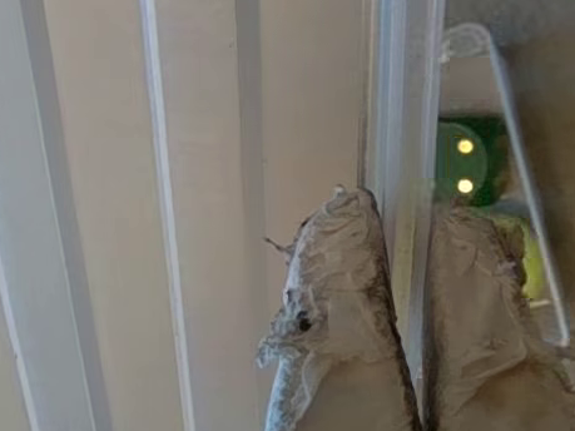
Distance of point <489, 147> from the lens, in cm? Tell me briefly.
Looks like 44.9 centimeters.

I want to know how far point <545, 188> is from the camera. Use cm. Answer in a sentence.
The depth is 48.4 centimeters.

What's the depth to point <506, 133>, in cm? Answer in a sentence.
I'd estimate 46.6 centimeters.

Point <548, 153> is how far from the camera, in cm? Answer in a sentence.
I'd say 48.1 centimeters.

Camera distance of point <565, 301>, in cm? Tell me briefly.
Maybe 48.6 centimeters.

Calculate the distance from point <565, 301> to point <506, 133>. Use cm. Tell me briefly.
11.1 centimeters

